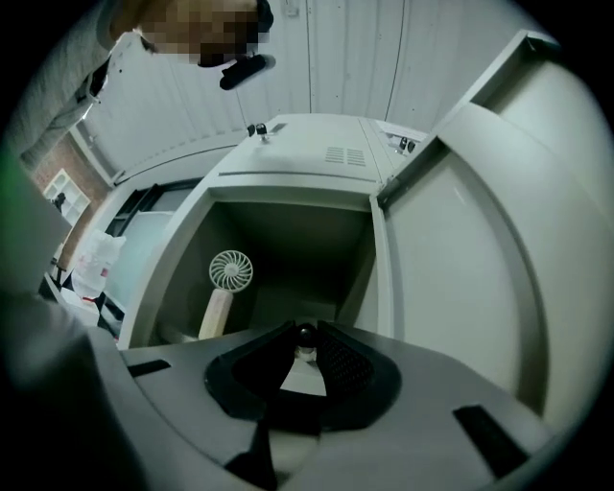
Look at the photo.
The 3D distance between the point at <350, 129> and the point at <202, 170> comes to 200 cm.
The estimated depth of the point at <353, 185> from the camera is 18 cm.
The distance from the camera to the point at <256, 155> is 23 cm.
